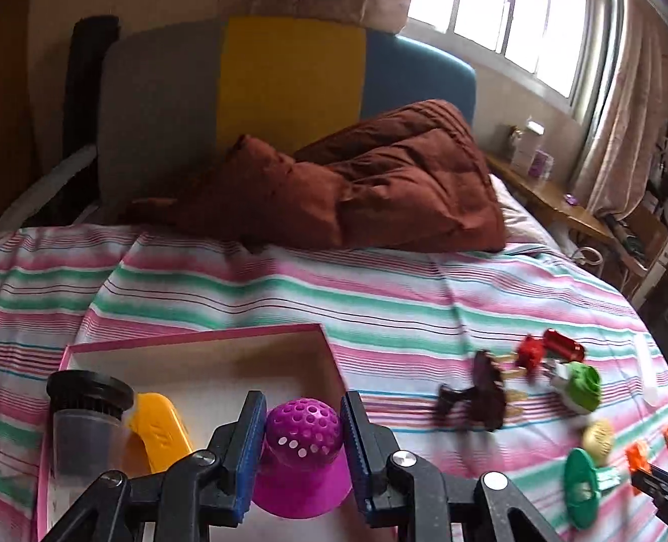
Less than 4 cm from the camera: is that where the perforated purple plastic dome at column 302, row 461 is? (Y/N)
N
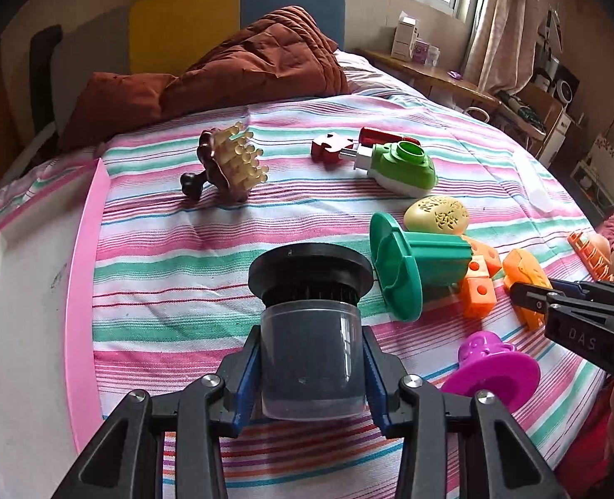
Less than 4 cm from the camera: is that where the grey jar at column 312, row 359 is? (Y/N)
N
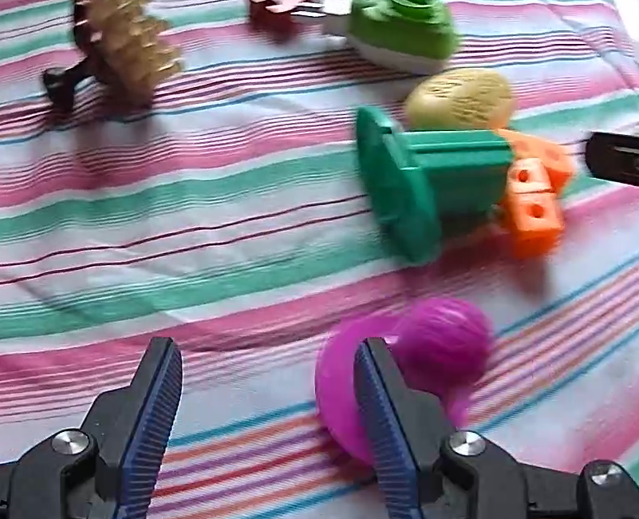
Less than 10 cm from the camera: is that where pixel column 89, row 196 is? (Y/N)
N
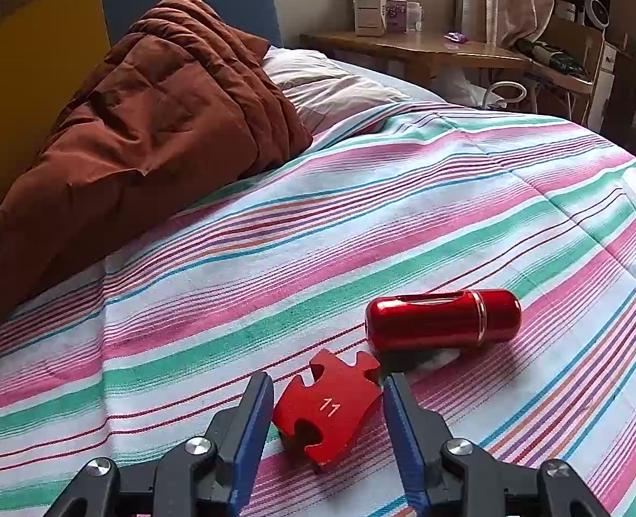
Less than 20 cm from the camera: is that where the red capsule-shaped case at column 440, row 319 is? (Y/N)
Y
